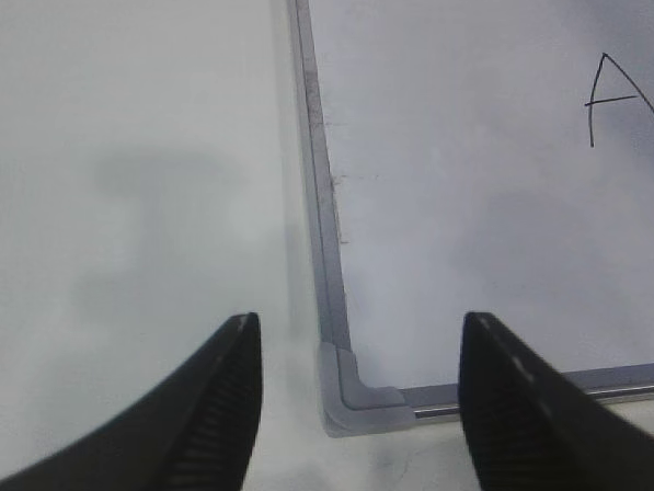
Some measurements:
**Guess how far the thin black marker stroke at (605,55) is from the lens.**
17.3 inches

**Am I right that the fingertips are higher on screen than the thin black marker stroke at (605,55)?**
No

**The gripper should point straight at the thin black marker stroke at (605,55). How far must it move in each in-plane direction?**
Right: 7.9 inches; up: 1.2 inches

